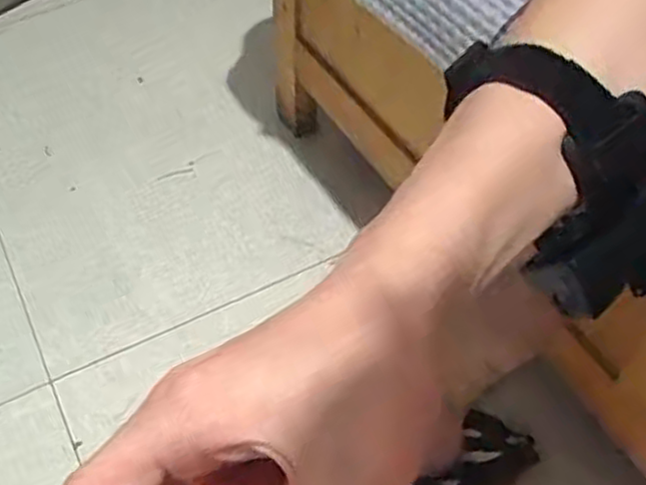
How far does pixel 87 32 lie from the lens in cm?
143.3

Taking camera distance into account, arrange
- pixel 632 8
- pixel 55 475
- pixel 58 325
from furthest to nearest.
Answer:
pixel 58 325 > pixel 55 475 > pixel 632 8

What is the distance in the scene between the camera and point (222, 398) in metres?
0.191

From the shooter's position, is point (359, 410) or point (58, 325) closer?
point (359, 410)

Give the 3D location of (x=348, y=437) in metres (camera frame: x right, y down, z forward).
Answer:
(0.006, 0.049, 0.180)

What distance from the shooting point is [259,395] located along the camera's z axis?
191 millimetres

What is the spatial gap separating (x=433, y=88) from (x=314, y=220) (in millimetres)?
237

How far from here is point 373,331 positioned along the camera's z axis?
20.2 centimetres

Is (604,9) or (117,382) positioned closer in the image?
(604,9)

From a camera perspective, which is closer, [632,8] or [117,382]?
[632,8]

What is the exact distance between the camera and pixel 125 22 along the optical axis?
1.484 meters

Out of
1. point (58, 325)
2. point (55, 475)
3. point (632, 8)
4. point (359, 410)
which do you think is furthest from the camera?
point (58, 325)

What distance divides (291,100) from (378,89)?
0.928 feet

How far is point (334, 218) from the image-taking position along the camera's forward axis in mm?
1002

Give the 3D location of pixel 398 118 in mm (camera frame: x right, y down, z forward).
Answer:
(89, -152, 909)

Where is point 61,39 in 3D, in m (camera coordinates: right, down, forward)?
(-0.530, -0.410, 1.411)

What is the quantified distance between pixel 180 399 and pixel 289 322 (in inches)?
1.59

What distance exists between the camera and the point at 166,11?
1.529 m

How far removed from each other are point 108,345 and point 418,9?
1.741ft

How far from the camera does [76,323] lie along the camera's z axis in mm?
884

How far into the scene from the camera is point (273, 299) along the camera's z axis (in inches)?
36.74

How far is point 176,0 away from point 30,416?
40.84 inches

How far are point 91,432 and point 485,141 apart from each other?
0.679 meters
